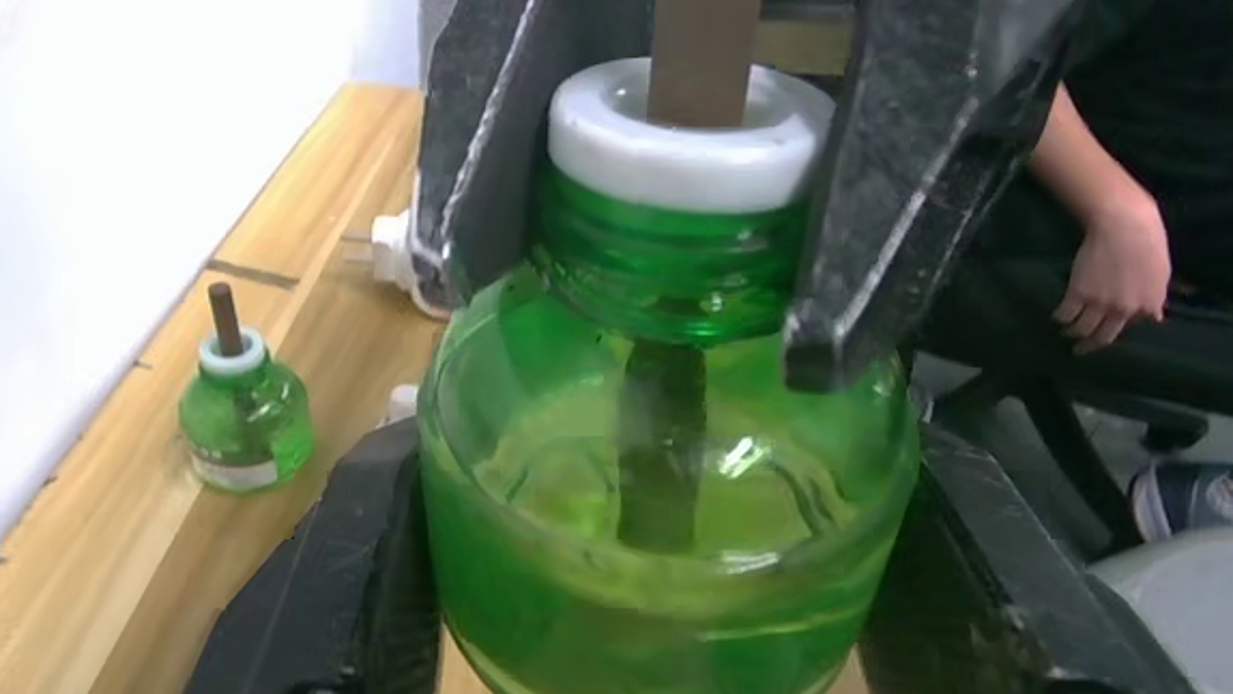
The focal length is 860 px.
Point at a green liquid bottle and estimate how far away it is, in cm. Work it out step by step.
Location: (643, 634)
Opposite edges: (451, 325), (909, 492)
Size in the image = sqrt((909 - 451)^2 + (492 - 325)^2) = 487 px
Actual size: about 3.9 cm
Distance = focal length * actual size / size in the image = 860 * 3.9 / 487 = 6.9 cm
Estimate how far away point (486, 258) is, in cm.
6.2
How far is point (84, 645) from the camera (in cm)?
24.8
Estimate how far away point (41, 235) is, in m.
0.278
